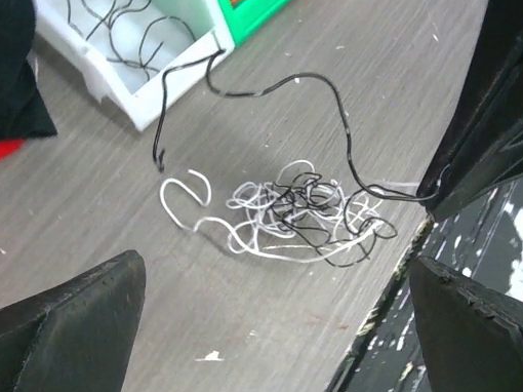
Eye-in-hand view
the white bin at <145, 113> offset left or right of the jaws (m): left 0.112
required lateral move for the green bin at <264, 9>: left
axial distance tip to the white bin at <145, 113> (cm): 21.5
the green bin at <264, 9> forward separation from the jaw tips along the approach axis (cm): 33.7
